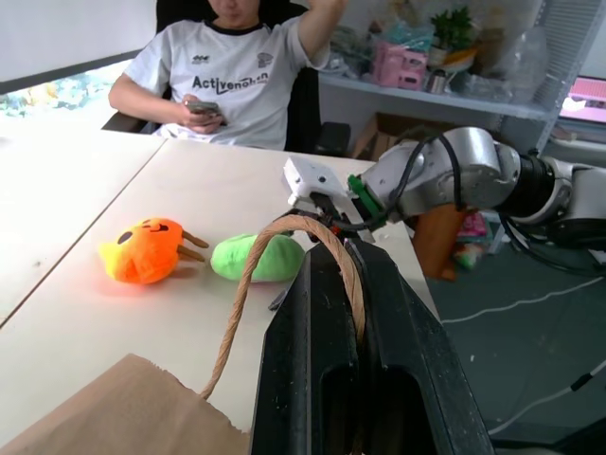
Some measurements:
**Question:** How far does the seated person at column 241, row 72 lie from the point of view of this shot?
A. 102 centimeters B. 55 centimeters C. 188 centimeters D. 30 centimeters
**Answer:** A.

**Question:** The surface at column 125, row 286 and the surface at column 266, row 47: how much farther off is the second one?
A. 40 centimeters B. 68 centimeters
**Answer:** B.

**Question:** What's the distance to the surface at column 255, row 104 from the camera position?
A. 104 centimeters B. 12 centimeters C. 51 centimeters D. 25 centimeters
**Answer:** A.

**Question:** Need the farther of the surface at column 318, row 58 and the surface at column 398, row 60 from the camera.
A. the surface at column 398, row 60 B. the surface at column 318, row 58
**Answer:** A.

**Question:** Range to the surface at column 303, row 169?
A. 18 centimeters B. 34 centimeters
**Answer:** B.

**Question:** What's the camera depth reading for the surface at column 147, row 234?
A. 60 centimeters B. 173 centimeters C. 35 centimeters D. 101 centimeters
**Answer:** C.

